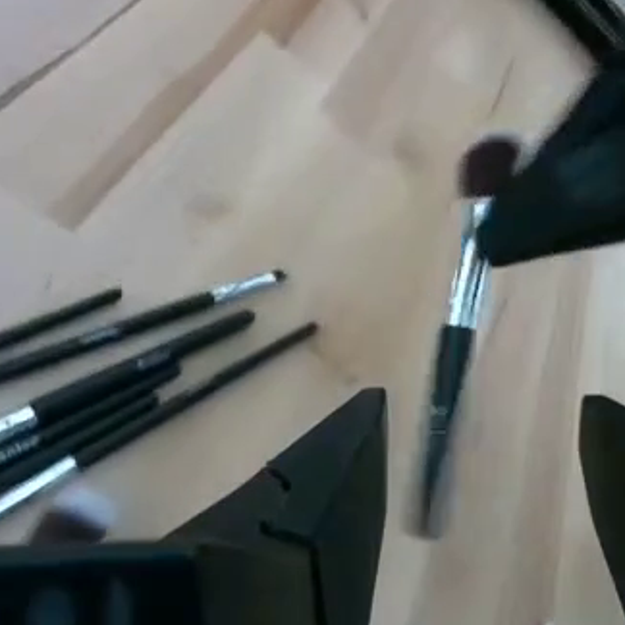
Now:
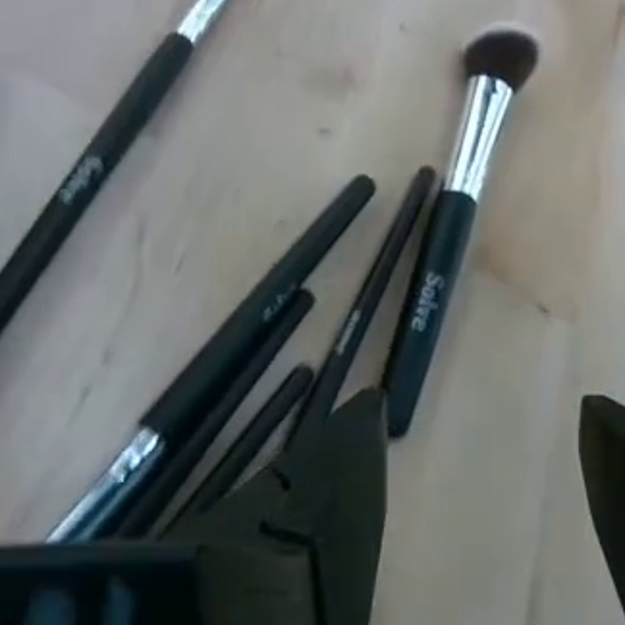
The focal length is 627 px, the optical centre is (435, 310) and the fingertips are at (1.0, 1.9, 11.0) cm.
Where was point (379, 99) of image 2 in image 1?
[241, 225]
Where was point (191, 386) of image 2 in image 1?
[67, 393]
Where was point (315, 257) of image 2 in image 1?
[191, 345]
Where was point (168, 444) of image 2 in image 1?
[38, 421]
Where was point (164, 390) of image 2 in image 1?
[50, 391]
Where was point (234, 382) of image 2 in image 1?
[100, 402]
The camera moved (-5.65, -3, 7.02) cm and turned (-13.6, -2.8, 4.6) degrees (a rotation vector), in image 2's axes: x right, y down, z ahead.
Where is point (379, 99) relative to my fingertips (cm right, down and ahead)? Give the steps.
Match in image 1: (241, 225)
Lens distortion: small
With the camera's turn undone = (241, 225) rotated by (13.6, 2.8, -4.6) degrees = (251, 84)
Shift in x = 251 - 379 = -128 px
Pixels from centre = 251 - 435 = -184 px
Depth = (focal length * move right - pixels from centre * move ahead) / shift = (627 * (-5.65) - (-184) * 7.02) / (-128) = (-3542.55 - (-1291.68)) / (-128) = -2250.87 / (-128) = 17.6 cm
Right of the camera = (x - centre x) * depth / focal length = (379 - 435) * 17.6 / 627 = -1.6 cm
Down from the camera = (y - centre y) * depth / focal length = (99 - 310) * 17.6 / 627 = -5.9 cm
From the fingertips = (right, down, depth) - fingertips = (-1.6, -5.9, 17.6) - (1.0, 1.9, 11.0) = (-2.6, -7.8, 6.6) cm
Is that point where the fingertips would close? no
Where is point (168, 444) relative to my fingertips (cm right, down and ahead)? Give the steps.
Match in image 1: (38, 421)
Lens distortion: small
With the camera's turn undone = (38, 421) rotated by (13.6, 2.8, -4.6) degrees = (90, 299)
Shift in y = 299 - 444 = -145 px
Pixels from centre = 299 - 310 = -11 px
Depth = (focal length * move down - pixels from centre * move ahead) / shift = (627 * (-3) - (-11) * 7.02) / (-145) = (-1881 - (-77.22)) / (-145) = -1803.78 / (-145) = 12.4 cm
Right of the camera = (x - centre x) * depth / focal length = (168 - 435) * 12.4 / 627 = -5.3 cm
Down from the camera = (y - centre y) * depth / focal length = (444 - 310) * 12.4 / 627 = 2.7 cm
From the fingertips = (right, down, depth) - fingertips = (-5.3, 2.7, 12.4) - (1.0, 1.9, 11.0) = (-6.3, 0.8, 1.4) cm
Is that point where the fingertips would close? no
